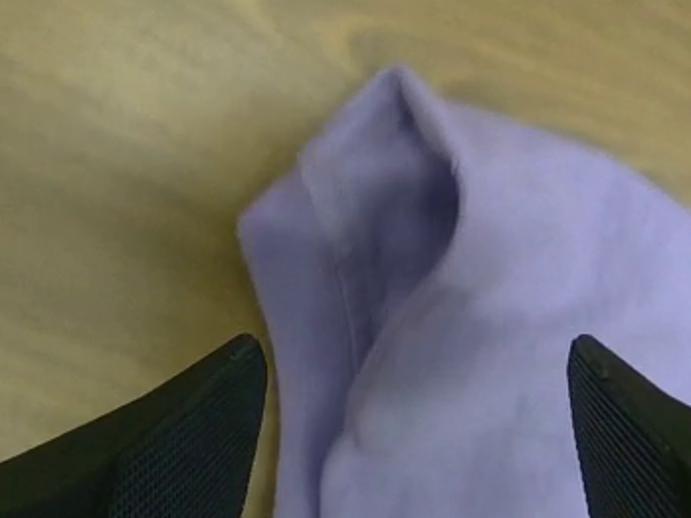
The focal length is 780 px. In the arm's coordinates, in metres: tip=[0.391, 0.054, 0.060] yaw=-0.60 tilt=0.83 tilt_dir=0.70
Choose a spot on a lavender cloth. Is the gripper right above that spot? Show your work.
Lavender cloth: pixel (432, 256)
Spot straight below the gripper: (384, 331)
Error right in the image ≈ 0.012 m
Error up in the image ≈ 0.016 m
Image right, in the arm's axes = (cos(yaw), sin(yaw)) = (cos(-0.60), sin(-0.60)) = (0.825, -0.565)
Image up, in the arm's axes = (-sin(yaw), cos(yaw)) = (0.565, 0.825)
Move = error right · image right + error up · image up = 0.012 · (0.825, -0.565) + 0.016 · (0.565, 0.825) = (0.019, 0.006) m
New position = tip + move = (0.391, 0.054) + (0.019, 0.006) = (0.410, 0.060) m
Distance to move = √(0.019² + 0.006²) = 0.01992 m
Lined up (within 0.02 m)? 0.01992 < 0.02, so yes
